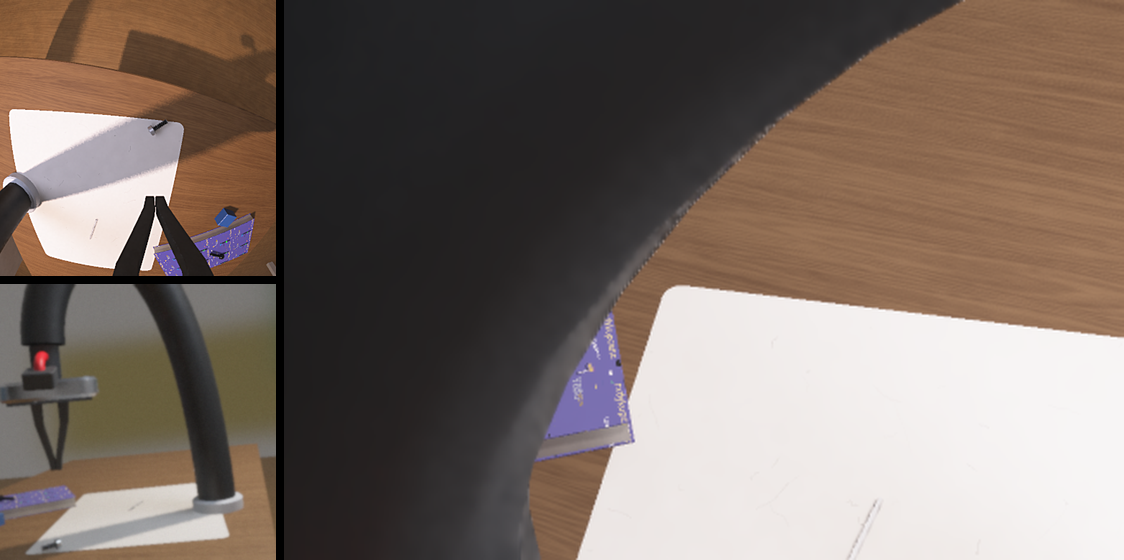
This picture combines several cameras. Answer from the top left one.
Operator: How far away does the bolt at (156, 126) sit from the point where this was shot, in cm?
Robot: 23.5cm.
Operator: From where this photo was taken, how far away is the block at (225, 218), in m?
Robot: 0.276m.
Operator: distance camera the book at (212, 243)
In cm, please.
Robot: 30.2cm.
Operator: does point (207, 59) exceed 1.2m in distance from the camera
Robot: No.
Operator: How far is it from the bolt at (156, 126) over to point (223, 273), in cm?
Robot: 58.8cm.
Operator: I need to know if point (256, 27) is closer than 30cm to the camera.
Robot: No.
